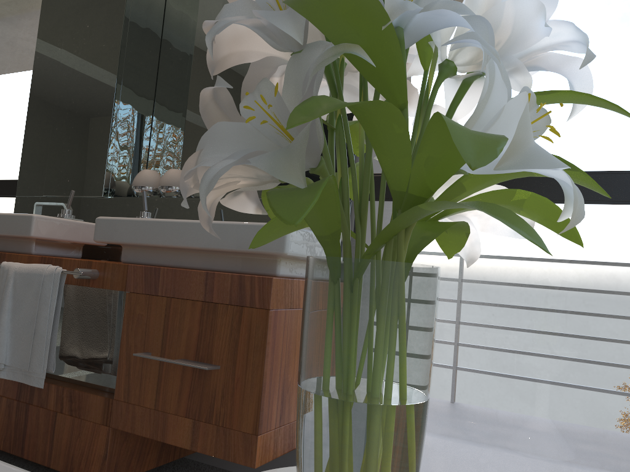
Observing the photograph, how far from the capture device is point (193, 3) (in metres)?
2.57

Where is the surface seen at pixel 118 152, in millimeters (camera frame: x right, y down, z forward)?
(-877, -350, 2434)

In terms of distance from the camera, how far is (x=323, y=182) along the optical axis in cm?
42

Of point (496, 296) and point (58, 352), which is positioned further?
point (496, 296)

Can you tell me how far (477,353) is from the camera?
380 centimetres

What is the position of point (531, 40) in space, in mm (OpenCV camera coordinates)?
(228, -200, 576)

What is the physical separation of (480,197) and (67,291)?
1580 millimetres

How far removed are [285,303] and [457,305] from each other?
616cm

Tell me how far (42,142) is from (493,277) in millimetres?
2943

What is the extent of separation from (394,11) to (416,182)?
0.15 meters

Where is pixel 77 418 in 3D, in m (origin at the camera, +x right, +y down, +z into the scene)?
(-0.73, 0.57, 1.67)

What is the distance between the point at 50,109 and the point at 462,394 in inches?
121

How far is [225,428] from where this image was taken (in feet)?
4.66

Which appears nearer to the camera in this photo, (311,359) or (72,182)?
(311,359)

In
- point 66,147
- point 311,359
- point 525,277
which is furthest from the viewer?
point 525,277

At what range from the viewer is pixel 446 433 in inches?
244

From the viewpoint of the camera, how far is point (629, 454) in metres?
5.88

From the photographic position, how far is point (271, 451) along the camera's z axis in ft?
4.70

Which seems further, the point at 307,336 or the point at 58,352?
the point at 58,352

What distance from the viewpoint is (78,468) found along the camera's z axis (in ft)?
5.39

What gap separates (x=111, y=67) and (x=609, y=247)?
3.35 meters

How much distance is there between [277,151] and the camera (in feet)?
1.51

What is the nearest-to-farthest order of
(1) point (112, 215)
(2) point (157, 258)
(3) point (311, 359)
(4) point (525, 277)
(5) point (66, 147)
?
(3) point (311, 359) → (2) point (157, 258) → (1) point (112, 215) → (5) point (66, 147) → (4) point (525, 277)
